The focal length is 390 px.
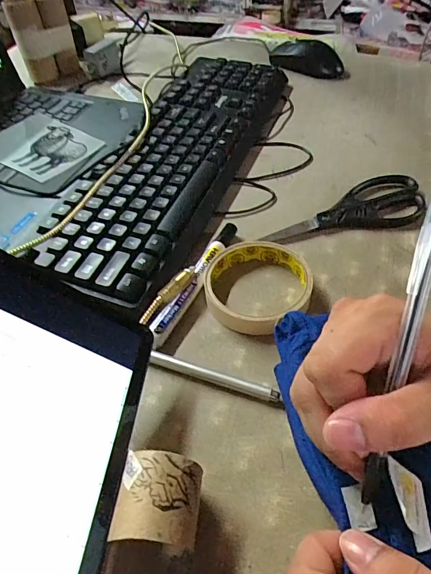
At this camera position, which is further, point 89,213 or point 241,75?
point 241,75

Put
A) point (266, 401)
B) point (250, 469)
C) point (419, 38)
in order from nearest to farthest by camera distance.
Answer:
point (250, 469) < point (266, 401) < point (419, 38)

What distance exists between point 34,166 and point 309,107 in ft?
1.174

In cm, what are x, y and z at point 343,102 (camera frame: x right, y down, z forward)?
(17.5, -25.2, 53.9)

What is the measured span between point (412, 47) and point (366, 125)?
183.2 cm

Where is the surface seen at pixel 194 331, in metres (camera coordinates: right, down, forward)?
(-0.017, 0.035, 0.305)

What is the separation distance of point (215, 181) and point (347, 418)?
1.013 ft

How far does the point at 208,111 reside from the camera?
0.478 metres

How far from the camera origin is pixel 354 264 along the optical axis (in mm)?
342

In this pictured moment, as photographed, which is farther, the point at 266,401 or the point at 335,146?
the point at 335,146

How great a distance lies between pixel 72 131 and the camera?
0.492 metres

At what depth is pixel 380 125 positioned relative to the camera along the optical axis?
499mm

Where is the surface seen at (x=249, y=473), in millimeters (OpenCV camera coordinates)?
(20, 111, 233)

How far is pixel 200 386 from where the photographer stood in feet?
0.895

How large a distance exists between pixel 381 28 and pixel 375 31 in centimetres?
4.3

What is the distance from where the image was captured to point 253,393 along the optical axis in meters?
0.262

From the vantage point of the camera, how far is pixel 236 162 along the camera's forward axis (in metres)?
0.439

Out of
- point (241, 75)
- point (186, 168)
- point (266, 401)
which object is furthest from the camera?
point (241, 75)

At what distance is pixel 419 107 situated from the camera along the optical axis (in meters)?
0.526

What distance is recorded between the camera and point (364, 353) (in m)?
0.161

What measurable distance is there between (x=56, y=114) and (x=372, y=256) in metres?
0.445

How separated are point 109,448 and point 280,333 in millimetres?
130

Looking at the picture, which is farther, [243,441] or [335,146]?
[335,146]
